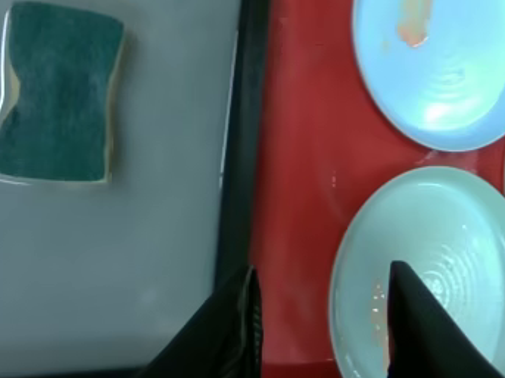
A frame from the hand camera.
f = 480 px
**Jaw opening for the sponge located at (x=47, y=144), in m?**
about 0.057 meters

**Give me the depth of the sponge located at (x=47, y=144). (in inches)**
about 9.3 inches

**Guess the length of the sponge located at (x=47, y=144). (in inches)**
about 3.5 inches

